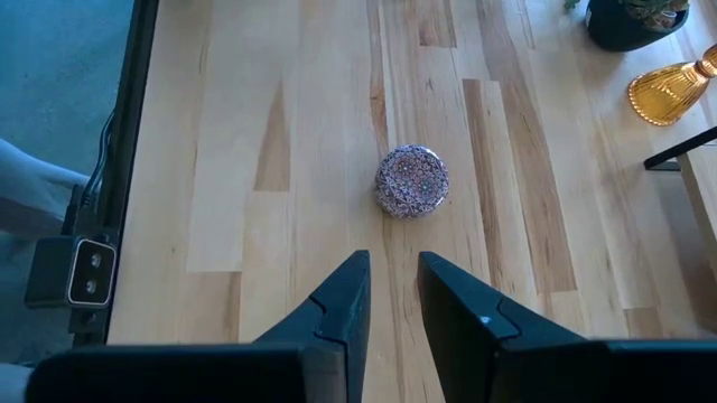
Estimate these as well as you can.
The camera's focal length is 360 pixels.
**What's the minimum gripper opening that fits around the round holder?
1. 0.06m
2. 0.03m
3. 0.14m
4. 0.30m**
1

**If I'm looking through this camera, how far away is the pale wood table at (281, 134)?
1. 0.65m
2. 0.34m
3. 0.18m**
2

